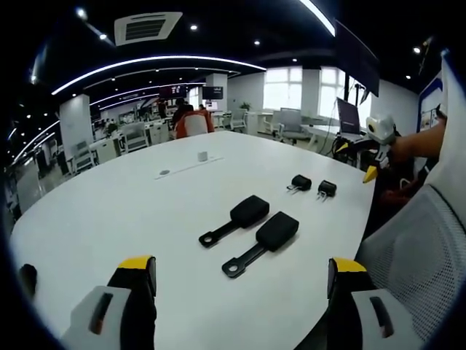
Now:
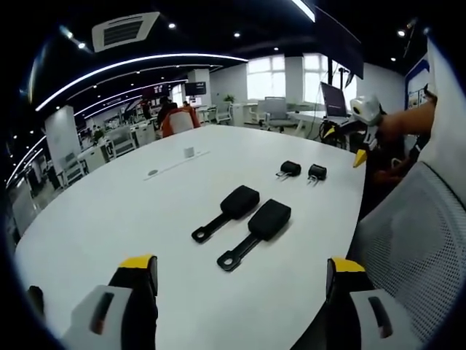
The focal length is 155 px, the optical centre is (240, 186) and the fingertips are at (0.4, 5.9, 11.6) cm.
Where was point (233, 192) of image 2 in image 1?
[243, 201]
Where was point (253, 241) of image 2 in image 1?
[259, 251]
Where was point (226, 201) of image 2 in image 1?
[235, 209]
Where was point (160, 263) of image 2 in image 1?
[159, 265]
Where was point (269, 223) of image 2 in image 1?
[276, 235]
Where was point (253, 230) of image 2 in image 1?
[260, 240]
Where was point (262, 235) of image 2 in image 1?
[268, 245]
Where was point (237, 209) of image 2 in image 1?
[246, 218]
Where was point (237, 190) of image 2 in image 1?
[248, 200]
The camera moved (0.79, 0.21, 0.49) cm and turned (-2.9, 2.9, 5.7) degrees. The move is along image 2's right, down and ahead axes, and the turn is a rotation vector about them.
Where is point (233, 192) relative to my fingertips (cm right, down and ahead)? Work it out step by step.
Match in image 1: (243, 201)
Lens distortion: small
With the camera's turn undone = (243, 201) rotated by (2.9, -2.9, -5.7) degrees = (236, 193)
Shift in x = 236 - 233 = 3 px, too small to triangulate
Estimated depth ≈ 31.8 cm
Right of the camera ≈ -1.5 cm
Down from the camera ≈ 1.4 cm
From the fingertips = (right, down, depth) - fingertips = (-1.5, 1.4, 31.8) - (0.4, 5.9, 11.6) = (-1.9, -4.5, 20.2) cm
Between the fingers? no
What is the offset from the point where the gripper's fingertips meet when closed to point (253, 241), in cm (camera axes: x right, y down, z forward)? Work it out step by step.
Match in image 1: (259, 251)
Lens distortion: small
With the camera's turn undone = (259, 251) rotated by (2.9, -2.9, -5.7) degrees = (257, 240)
Shift in x = 257 - 253 = 4 px, too small to triangulate
Estimated depth ≈ 24.1 cm
Right of the camera ≈ 2.0 cm
Down from the camera ≈ 9.1 cm
From the fingertips = (right, down, depth) - fingertips = (2.0, 9.1, 24.1) - (0.4, 5.9, 11.6) = (1.6, 3.2, 12.5) cm
Between the fingers? no
